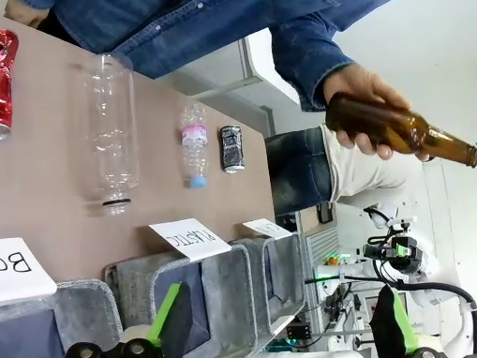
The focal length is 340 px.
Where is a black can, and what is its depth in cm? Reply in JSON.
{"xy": [231, 135], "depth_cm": 81.1}
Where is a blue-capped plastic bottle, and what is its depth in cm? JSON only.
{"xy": [194, 128], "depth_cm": 65.6}
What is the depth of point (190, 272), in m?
0.648
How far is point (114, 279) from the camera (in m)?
0.448
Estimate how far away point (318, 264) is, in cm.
194.5
